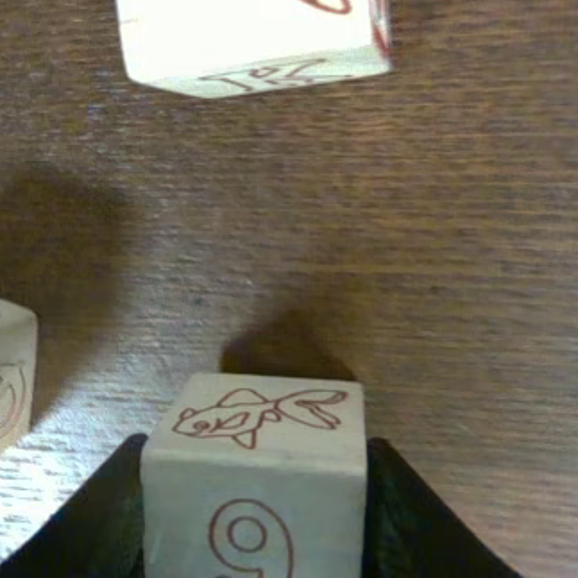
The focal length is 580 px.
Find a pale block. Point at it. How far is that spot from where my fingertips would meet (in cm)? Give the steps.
Where the fingertips would meet: at (253, 467), depth ≈ 9.5 cm
Pale block: at (253, 460), depth ≈ 7.7 cm
Forward = object depth - fingertip depth = 7.7 - 9.5 = -1.8 cm
Right of the fingertips ≈ 0.0 cm
Down from the fingertips ≈ -0.7 cm
Straight-line distance = √(forward² + right² + down²) = √((-1.8)² + 0.0² + (-0.7)²) = 1.9 cm
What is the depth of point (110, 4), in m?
0.10
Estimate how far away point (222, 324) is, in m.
0.11
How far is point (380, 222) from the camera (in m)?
0.10
